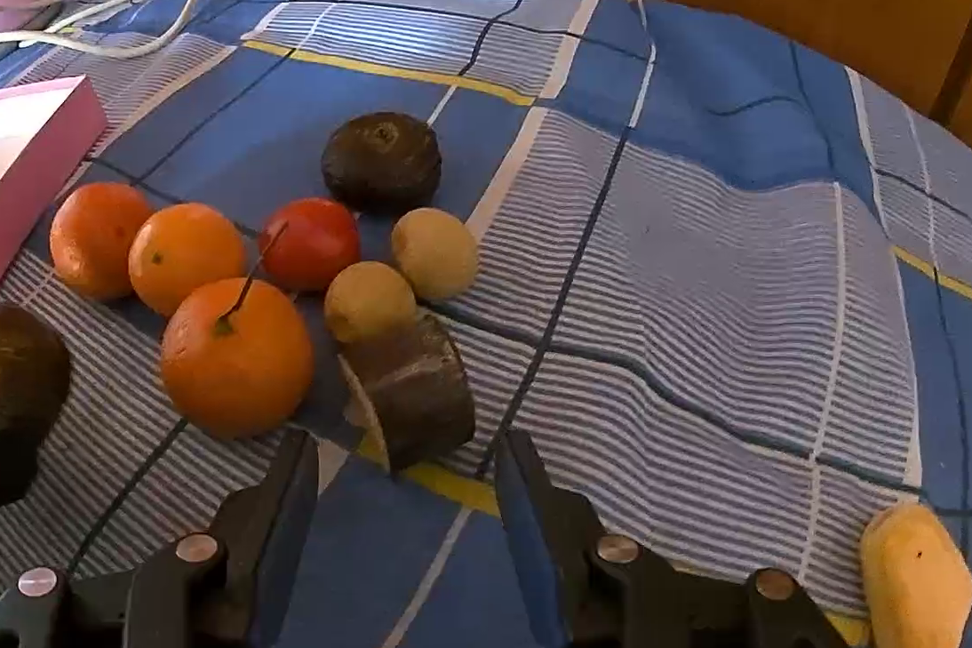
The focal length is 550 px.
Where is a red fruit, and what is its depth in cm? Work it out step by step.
Position in the image: (320, 242)
Edges: (264, 256), (358, 233)
Size in pixels = √((358 − 264)² + (256 − 233)²) = 97 px
Physical size ≈ 2.9 cm
Distance = focal length × physical size / size in pixels = 550 × 2.9 / 97 = 16.4 cm
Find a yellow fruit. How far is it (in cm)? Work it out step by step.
Position in the image: (370, 298)
Edges: (324, 313), (409, 285)
Size in pixels = √((409 − 324)² + (313 − 285)²) = 89 px
Physical size ≈ 2.4 cm
Distance = focal length × physical size / size in pixels = 550 × 2.4 / 89 = 14.8 cm
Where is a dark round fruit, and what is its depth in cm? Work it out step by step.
Position in the image: (384, 157)
Edges: (322, 162), (441, 162)
Size in pixels = 441 − 322 = 119 px
Physical size ≈ 4.1 cm
Distance = focal length × physical size / size in pixels = 550 × 4.1 / 119 = 18.9 cm
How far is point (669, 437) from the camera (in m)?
0.131
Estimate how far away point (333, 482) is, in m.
0.133
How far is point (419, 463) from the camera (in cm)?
13.5
